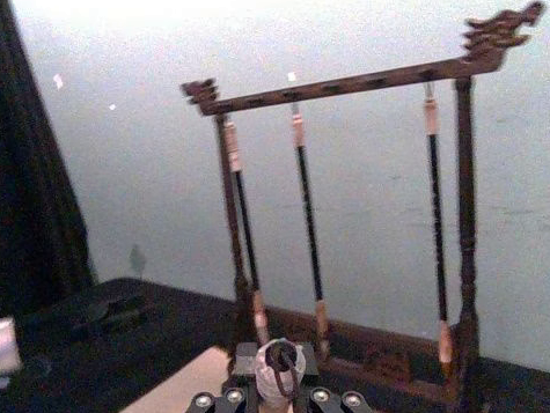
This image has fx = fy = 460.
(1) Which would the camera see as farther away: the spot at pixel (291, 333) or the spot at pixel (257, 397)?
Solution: spot at pixel (291, 333)
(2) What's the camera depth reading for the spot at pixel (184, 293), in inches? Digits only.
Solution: 34.4
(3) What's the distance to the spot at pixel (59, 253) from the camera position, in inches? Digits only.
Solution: 41.4
